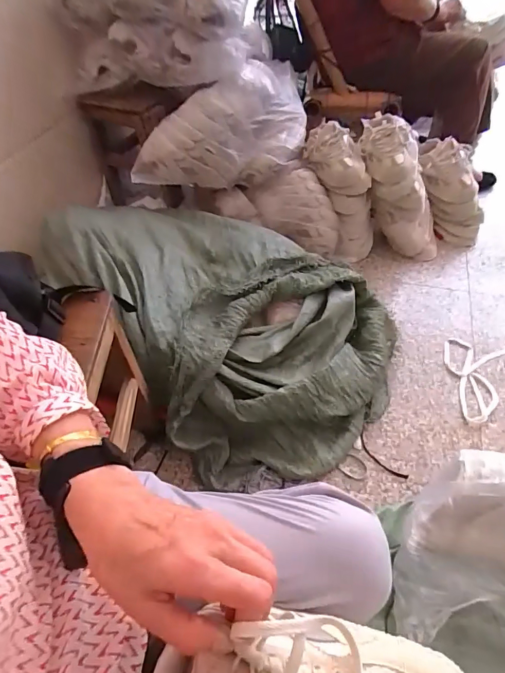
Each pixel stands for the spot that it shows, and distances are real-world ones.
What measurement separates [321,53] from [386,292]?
70.5cm

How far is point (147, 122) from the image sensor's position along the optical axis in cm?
102.8

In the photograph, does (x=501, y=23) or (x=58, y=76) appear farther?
(x=501, y=23)

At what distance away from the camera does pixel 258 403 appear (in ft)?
2.590

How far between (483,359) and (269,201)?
70.0 cm

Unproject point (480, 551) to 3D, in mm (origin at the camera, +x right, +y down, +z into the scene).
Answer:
(379, 358, 671)

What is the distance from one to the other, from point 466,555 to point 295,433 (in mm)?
366

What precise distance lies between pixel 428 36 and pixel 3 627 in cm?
169.2

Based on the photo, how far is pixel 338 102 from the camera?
1345 mm

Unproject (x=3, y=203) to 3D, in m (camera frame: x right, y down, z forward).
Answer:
(-0.896, -0.479, 1.453)

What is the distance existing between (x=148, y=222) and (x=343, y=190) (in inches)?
21.67

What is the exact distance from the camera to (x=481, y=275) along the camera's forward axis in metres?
1.230

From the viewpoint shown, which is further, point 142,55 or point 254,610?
point 142,55

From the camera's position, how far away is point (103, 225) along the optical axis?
35.01 inches

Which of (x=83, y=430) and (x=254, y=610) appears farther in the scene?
(x=83, y=430)

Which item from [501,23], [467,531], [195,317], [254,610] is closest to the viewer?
[254,610]

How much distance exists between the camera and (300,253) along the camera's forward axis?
954 millimetres

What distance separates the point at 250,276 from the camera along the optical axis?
92.1cm

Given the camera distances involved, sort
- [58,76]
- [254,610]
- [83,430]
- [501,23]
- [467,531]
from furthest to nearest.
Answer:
1. [501,23]
2. [58,76]
3. [467,531]
4. [83,430]
5. [254,610]

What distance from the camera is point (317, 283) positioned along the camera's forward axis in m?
0.868

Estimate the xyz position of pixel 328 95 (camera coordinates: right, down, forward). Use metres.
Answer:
(0.251, -0.792, 1.323)

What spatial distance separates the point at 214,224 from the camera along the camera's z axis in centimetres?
105.0

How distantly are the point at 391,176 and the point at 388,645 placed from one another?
1109 millimetres
